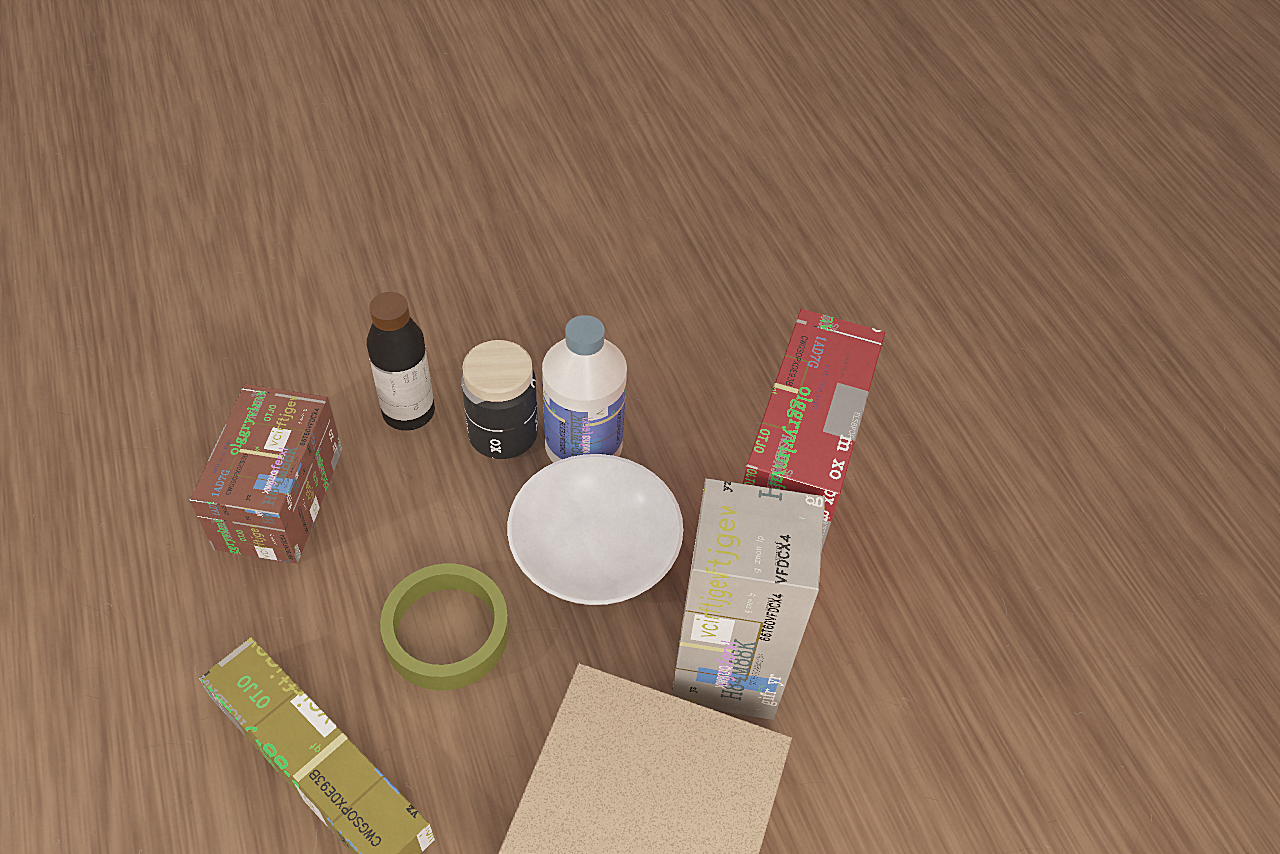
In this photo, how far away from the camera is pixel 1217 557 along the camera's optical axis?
96.4 centimetres

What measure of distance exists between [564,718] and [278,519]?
26.8cm

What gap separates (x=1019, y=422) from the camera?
3.414 feet

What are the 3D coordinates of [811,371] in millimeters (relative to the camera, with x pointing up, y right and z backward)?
(39, 119, -805)

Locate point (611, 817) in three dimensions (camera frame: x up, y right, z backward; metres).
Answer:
(-0.252, -0.018, -0.748)

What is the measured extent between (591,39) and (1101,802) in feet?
3.19

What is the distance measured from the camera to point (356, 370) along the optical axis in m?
1.04

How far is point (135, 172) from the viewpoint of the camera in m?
1.18

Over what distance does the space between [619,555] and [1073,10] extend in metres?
0.97

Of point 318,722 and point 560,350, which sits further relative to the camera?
point 560,350

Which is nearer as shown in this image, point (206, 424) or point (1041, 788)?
point (1041, 788)

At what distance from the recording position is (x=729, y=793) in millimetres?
761

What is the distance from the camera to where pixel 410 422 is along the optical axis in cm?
99.7

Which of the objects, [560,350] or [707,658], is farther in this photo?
[560,350]

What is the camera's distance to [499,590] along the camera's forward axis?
2.918 feet

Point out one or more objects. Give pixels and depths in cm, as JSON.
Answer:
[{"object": "jar", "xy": [500, 399], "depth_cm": 92.3}]

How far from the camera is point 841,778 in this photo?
0.84m

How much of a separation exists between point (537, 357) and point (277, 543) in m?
0.29
